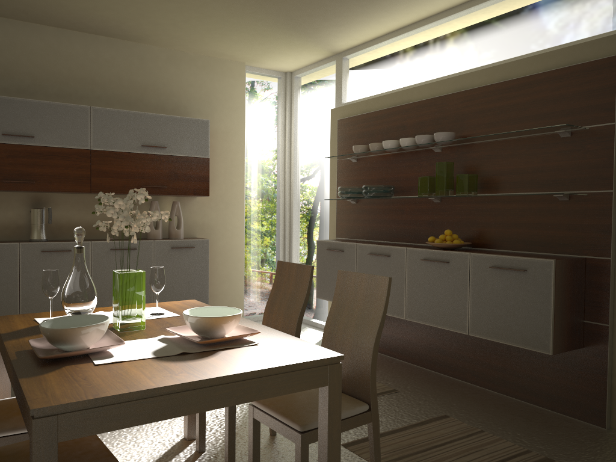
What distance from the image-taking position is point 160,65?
552 cm

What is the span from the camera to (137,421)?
1.51 meters

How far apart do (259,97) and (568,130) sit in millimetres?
3786

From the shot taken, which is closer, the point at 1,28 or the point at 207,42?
the point at 1,28

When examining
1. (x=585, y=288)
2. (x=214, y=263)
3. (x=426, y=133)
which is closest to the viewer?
(x=585, y=288)

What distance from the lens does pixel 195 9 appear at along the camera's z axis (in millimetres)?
4491

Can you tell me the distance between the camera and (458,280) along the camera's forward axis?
147 inches

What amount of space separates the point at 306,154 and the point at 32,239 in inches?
118

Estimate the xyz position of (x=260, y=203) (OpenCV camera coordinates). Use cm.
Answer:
(-56, -33, 635)

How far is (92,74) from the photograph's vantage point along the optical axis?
16.9ft

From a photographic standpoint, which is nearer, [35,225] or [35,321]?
[35,321]

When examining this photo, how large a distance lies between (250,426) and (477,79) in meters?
3.05

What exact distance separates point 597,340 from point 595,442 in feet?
1.97

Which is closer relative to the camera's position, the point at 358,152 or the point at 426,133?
the point at 426,133

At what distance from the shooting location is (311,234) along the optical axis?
6152 millimetres

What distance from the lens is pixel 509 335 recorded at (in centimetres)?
340

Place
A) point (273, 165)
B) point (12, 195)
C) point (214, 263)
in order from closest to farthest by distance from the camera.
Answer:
1. point (12, 195)
2. point (214, 263)
3. point (273, 165)

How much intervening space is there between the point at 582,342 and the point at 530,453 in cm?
84

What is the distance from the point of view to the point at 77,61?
5.08 meters

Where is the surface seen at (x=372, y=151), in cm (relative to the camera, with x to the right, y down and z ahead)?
(56, -69, 462)

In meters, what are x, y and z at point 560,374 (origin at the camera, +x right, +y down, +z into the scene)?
(1.65, 0.94, 3.48)

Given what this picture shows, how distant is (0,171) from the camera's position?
445 centimetres

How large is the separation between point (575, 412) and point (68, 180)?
4.37 metres
